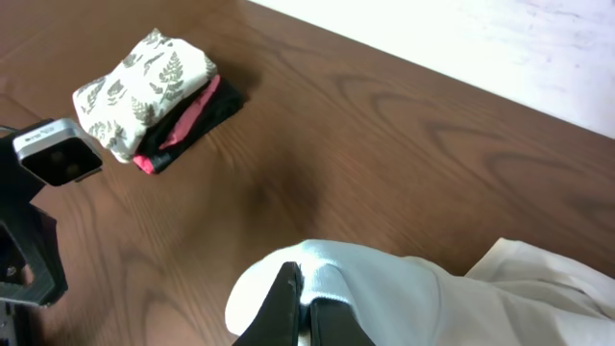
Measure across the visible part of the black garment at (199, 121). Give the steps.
True size ≈ 20.5 cm
Edges: (153, 164), (235, 89)
Apparent size = √((235 - 153)² + (164 - 89)²) = 111 px
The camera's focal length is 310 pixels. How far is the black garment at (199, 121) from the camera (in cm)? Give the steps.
Distance = focal length × true size / apparent size = 310 × 20.5 / 111 = 57.3 cm
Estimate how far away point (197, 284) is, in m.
0.433
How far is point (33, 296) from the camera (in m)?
0.186
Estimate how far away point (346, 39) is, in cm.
62.6
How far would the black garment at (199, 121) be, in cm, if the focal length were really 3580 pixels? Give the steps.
Distance = focal length × true size / apparent size = 3580 × 20.5 / 111 = 661.2 cm
